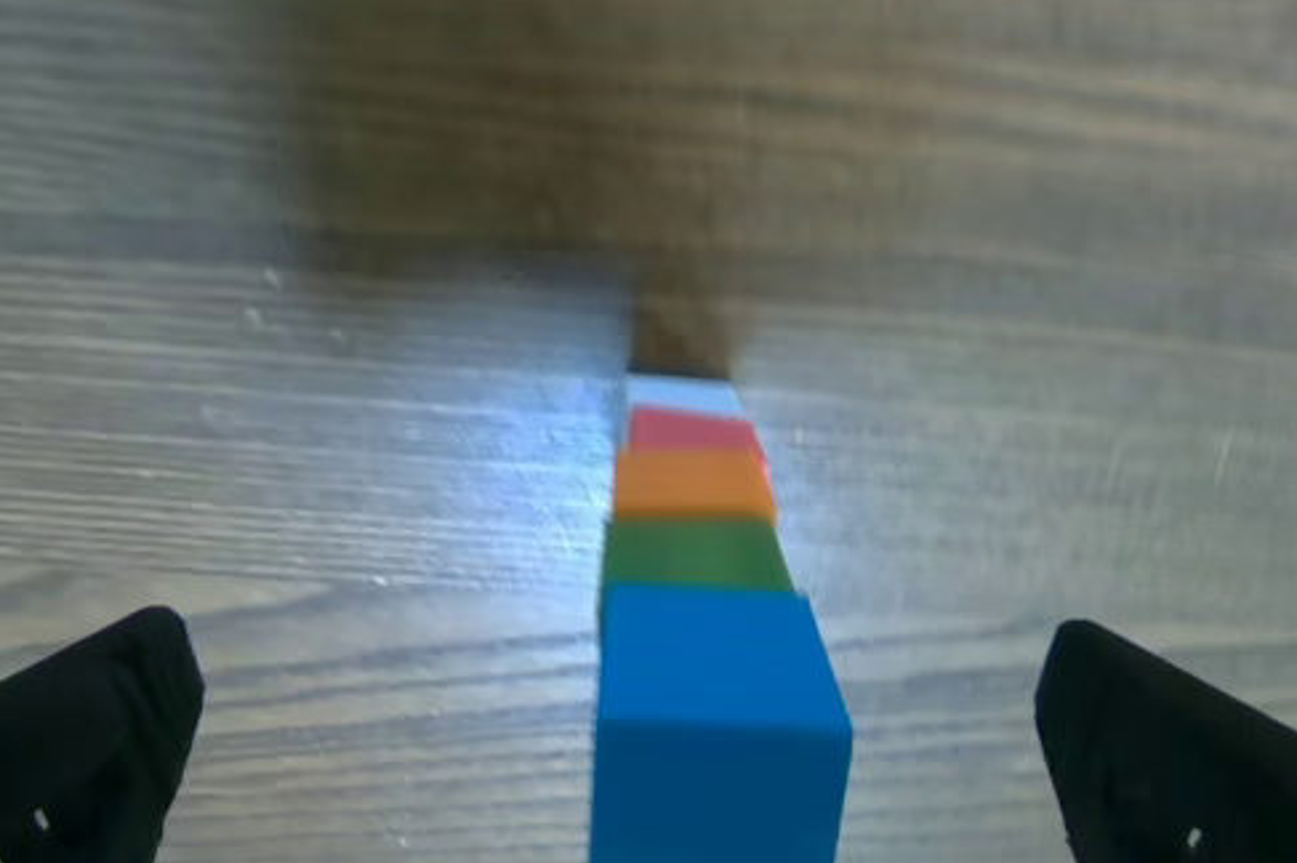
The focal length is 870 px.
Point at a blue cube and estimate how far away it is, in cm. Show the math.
Location: (720, 707)
Opposite edges: (598, 725), (851, 736)
Span in pixels = √((851 − 598)² + (736 − 725)²) = 253 px
Actual span ≈ 2.6 cm
Distance = focal length × actual span ÷ span in pixels = 870 × 2.6 ÷ 253 = 8.9 cm
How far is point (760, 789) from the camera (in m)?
0.092
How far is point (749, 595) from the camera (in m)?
0.113
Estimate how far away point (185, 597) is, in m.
0.229
